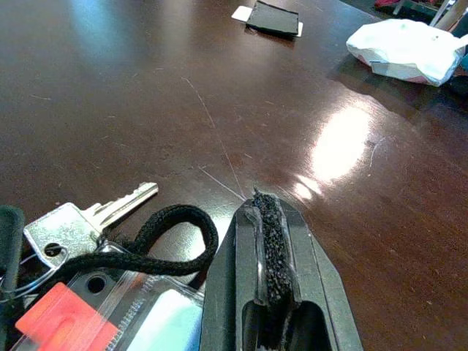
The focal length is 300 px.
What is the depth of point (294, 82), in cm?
28.7
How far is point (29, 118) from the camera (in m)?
0.185
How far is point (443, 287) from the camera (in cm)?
15.9
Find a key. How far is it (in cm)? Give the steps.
Position in the image: (69, 227)
Endpoints: (34, 249), (157, 188)
Apparent span = sqrt((157 - 34)^2 + (249 - 188)^2) = 137 px
True span ≈ 6.3 cm
Depth = focal length * true span / apparent span = 300 * 6.3 / 137 = 13.8 cm
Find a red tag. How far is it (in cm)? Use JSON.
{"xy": [61, 322], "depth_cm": 10.3}
